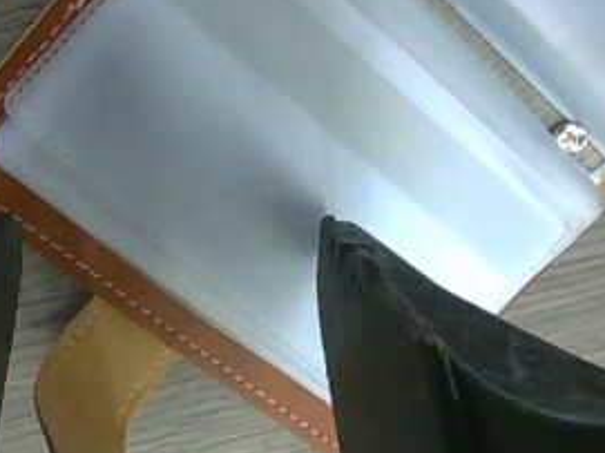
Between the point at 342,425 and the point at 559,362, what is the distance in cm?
5.0

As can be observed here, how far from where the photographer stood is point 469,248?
6.54 inches

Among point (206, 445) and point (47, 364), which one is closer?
point (47, 364)

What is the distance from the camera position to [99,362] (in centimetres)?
16.1

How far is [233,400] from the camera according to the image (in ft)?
0.585

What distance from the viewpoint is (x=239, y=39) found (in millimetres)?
143

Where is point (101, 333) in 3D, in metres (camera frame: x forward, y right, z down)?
(0.161, -0.037, 0.020)

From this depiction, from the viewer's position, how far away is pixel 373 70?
14.9 cm

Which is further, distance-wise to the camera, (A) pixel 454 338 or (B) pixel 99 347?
(B) pixel 99 347

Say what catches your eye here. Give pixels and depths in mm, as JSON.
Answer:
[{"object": "brown clasp strap", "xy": [83, 411], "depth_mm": 151}]

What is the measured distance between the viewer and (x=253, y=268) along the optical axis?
16.1cm

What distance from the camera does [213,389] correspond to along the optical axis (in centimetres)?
17.6

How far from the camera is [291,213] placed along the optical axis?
158mm

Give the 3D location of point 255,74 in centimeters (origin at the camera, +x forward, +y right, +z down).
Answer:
(14.6, -0.8, -2.5)

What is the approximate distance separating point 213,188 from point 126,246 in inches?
0.73

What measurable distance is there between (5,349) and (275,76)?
0.206 feet

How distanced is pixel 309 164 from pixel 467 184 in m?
0.029
